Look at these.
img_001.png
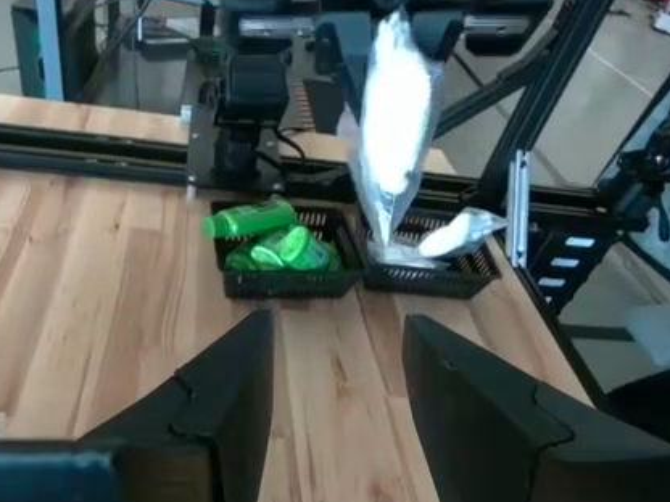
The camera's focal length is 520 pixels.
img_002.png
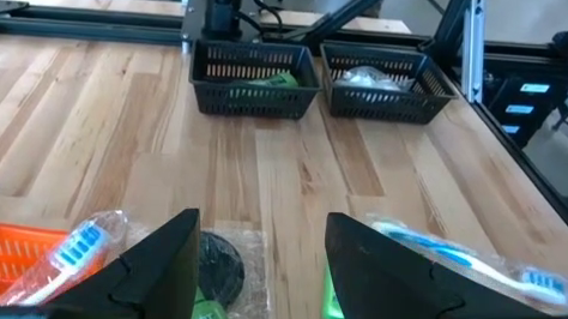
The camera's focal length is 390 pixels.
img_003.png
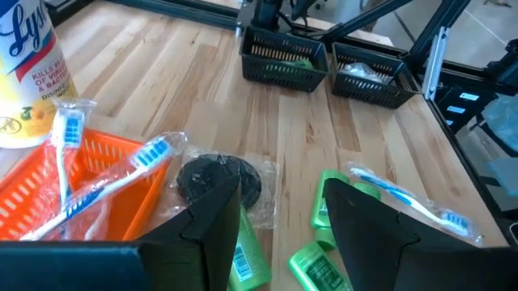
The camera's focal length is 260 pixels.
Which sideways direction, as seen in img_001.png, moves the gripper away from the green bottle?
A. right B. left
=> A
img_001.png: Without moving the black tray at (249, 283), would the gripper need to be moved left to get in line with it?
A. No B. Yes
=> B
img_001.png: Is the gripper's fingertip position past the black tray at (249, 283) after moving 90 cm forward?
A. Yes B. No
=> A
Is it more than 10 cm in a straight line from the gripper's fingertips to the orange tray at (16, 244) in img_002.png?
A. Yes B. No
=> A
